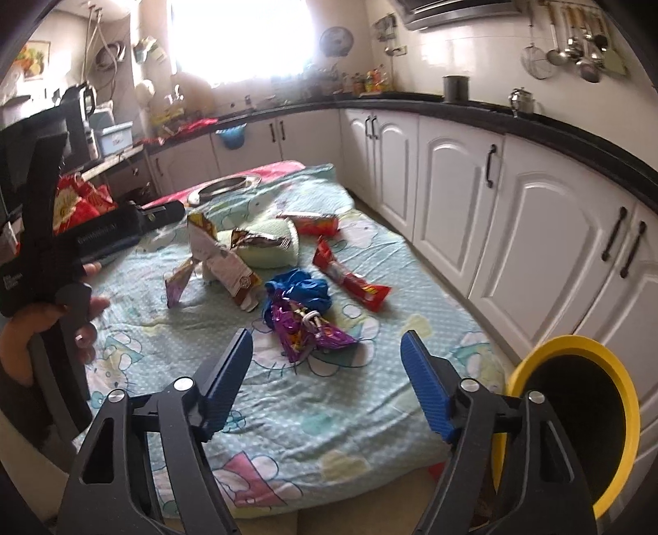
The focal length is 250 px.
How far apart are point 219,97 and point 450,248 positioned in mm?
1964

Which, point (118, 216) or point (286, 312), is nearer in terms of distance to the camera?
point (118, 216)

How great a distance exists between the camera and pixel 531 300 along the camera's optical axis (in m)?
0.524

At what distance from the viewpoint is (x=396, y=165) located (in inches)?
41.25

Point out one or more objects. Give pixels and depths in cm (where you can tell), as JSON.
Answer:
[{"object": "crumpled blue bag", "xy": [300, 288], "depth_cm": 23.2}, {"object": "purple foil wrapper", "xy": [319, 336], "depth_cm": 19.6}, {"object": "pale green cartoon-print cloth", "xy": [329, 403], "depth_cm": 17.3}, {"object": "yellow-rimmed black bin", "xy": [576, 412]}, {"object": "red snack packet", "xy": [354, 280], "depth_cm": 26.2}]

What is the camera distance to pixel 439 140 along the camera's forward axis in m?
0.718

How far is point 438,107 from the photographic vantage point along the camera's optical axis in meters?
0.630

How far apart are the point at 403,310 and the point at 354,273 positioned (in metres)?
0.074

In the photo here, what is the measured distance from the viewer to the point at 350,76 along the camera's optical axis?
164.2 centimetres

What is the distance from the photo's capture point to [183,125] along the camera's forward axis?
1326 mm

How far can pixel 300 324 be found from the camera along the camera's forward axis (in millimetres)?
210

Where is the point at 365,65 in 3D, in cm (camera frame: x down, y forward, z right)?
(-174.3, 160.5, 33.3)

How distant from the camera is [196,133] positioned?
1.210 metres

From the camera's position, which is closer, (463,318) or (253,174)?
(463,318)

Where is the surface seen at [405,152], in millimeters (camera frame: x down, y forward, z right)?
(-494, 942, 330)

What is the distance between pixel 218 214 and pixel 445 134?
732mm

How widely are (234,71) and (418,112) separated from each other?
162.2cm

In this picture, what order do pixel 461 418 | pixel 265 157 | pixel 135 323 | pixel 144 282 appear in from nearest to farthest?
pixel 461 418
pixel 135 323
pixel 144 282
pixel 265 157
